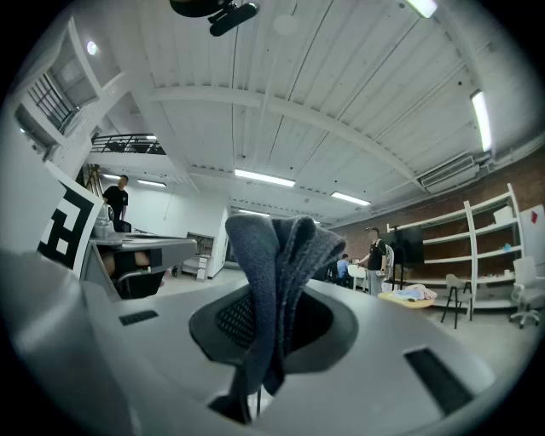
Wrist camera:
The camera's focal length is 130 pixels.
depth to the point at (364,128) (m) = 1.39
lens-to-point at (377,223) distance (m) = 3.63
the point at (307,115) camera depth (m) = 1.31
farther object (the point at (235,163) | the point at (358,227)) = point at (358,227)
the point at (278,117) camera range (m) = 1.55
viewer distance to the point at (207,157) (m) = 2.58
